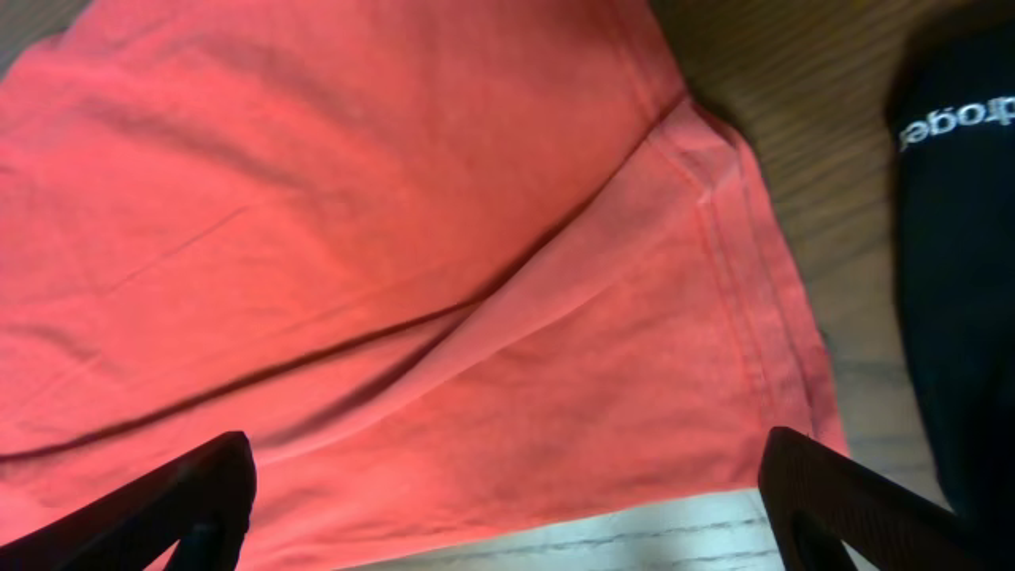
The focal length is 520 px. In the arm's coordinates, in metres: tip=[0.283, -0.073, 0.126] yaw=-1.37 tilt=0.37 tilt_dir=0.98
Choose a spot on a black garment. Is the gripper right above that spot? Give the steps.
Black garment: pixel (953, 118)
Spot straight below the gripper: (587, 312)
Error right in the picture ≈ 0.118 m
Error up in the picture ≈ 0.076 m
Picture right, in the arm's axes = (cos(yaw), sin(yaw)) = (cos(-1.37), sin(-1.37)) = (0.199, -0.980)
Picture up, in the arm's axes = (-sin(yaw), cos(yaw)) = (0.980, 0.199)
Move = error right * picture right + error up * picture up = 0.118 * (0.199, -0.980) + 0.076 * (0.980, 0.199) = (0.098, -0.101) m
New position = tip + move = (0.283, -0.073) + (0.098, -0.101) = (0.381, -0.174) m
Length of the move = sqrt(0.098^2 + (-0.101)^2) = 0.141 m
Lined up (within 0.02 m)? 0.141 >= 0.02, so no
